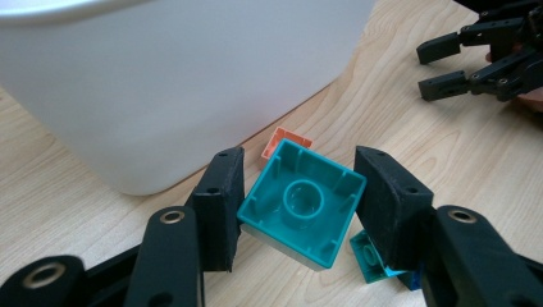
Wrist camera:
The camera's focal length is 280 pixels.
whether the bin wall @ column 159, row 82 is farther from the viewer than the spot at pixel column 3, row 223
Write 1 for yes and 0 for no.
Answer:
0
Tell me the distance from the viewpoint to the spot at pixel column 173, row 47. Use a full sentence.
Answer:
In camera coordinates, the spot at pixel column 173, row 47 has a depth of 11.1cm.
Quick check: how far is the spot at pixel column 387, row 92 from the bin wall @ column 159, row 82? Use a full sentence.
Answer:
As the crow flies, the spot at pixel column 387, row 92 to the bin wall @ column 159, row 82 is 24.1cm.
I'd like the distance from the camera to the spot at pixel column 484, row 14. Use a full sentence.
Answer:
Along the camera's viewing axis, the spot at pixel column 484, row 14 is 27.9cm out.
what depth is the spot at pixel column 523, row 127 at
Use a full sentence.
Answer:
The spot at pixel column 523, row 127 lies at roughly 28.3cm from the camera.
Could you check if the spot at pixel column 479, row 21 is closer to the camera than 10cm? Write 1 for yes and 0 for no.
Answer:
0
